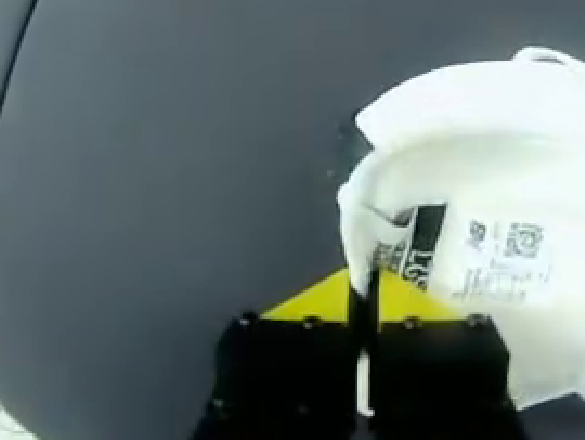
A straight line from the tongue at column 523, row 141 to the sewn-in label at column 490, row 248 would be 3.5 centimeters long.
In camera coordinates, the sewn-in label at column 490, row 248 has a depth of 13.3 centimeters.
The distance from the camera to the tongue at column 523, row 141 comes out to 11.7 centimeters.
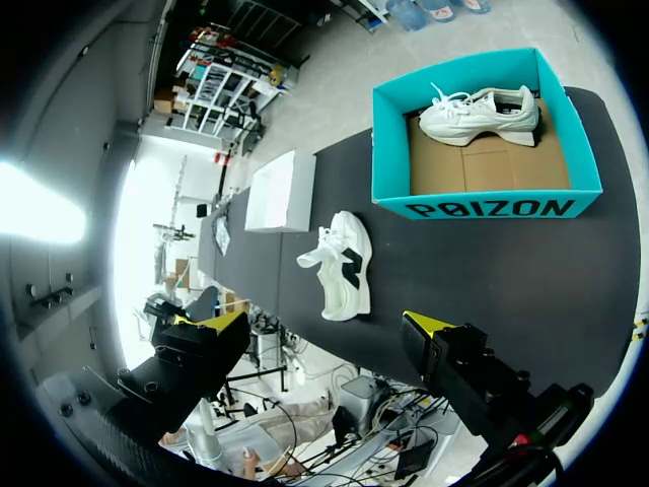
A straight line from the shoebox at column 477, row 208 to the surface at column 337, row 256 would be 32.9 centimeters long.
In camera coordinates, the shoebox at column 477, row 208 has a depth of 29.4 centimeters.
The distance from the camera to the surface at column 225, row 150 comes out to 440.0 centimeters.
